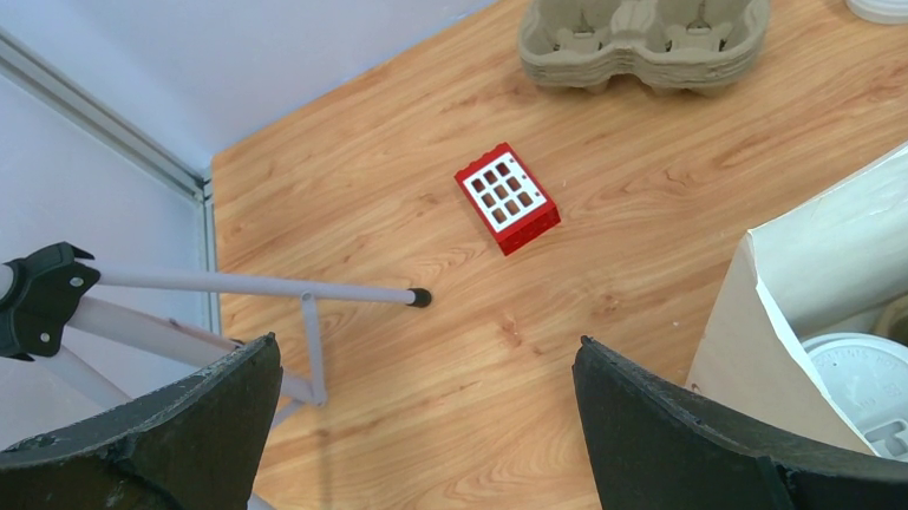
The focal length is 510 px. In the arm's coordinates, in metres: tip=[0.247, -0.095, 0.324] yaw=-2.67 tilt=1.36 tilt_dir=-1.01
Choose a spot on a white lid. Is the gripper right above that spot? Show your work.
White lid: pixel (869, 368)
Going straight down, the gripper lands at: (573, 467)
Error right in the picture ≈ 0.172 m
Error up in the picture ≈ 0.030 m
Picture right, in the arm's axes = (cos(yaw), sin(yaw)) = (cos(-2.67), sin(-2.67)) = (-0.891, -0.454)
Picture up, in the arm's axes = (-sin(yaw), cos(yaw)) = (0.454, -0.891)
Move = error right × picture right + error up × picture up = 0.172 × (-0.891, -0.454) + 0.030 × (0.454, -0.891) = (-0.140, -0.105) m
New position = tip + move = (0.247, -0.095) + (-0.140, -0.105) = (0.107, -0.200) m
Distance to move = √((-0.140)² + (-0.105)²) = 0.175 m
Lined up (within 0.02 m)? 0.175 ≥ 0.02, so no
